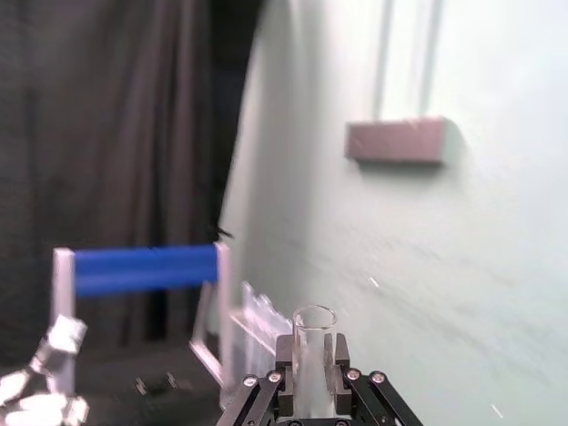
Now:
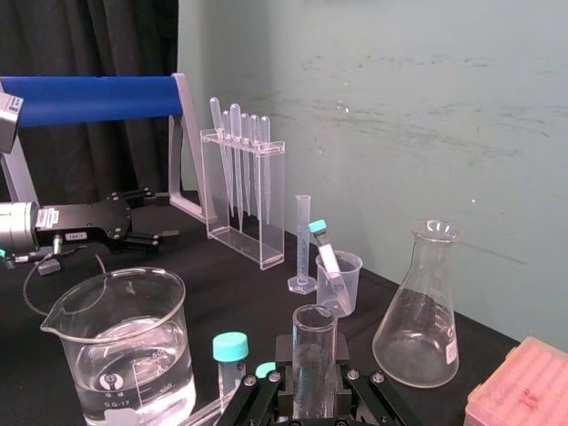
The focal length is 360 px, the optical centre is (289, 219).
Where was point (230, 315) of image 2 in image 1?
out of view
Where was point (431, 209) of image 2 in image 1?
out of view
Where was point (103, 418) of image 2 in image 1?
out of view
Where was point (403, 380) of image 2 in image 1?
out of view
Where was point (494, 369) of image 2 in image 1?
out of view
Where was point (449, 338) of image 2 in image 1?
out of view
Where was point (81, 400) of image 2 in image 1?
out of view
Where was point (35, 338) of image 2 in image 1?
out of view
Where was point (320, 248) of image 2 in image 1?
out of view
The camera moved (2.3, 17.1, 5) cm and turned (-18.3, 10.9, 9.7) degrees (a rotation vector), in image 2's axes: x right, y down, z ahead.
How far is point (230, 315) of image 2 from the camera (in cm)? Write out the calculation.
In image 1: out of view, so can't triangulate
Depth by eye ≈ 44.3 cm
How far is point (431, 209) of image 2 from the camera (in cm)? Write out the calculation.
In image 1: out of view, so can't triangulate
Depth by eye ≈ 72.6 cm
